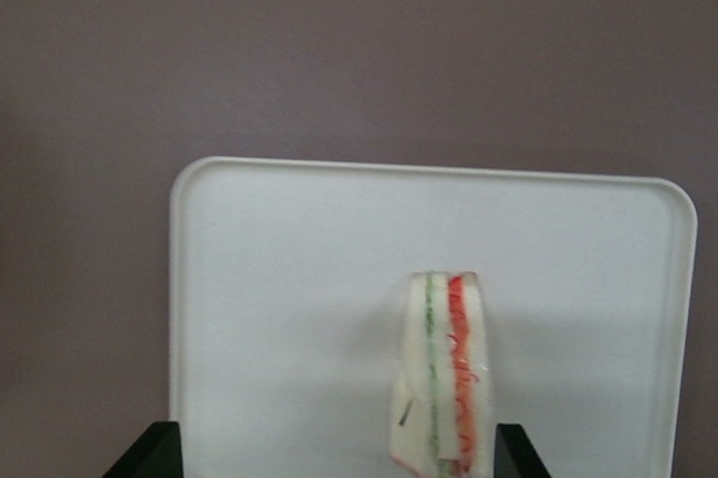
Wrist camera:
camera range to the tray at pixel (293,254) (millimeters) ... 388
gripper lateral delta to the tray at pixel (293,254) (millimeters) ... left by 51
Up or down in image to aim the gripper at the tray at pixel (293,254) ... up
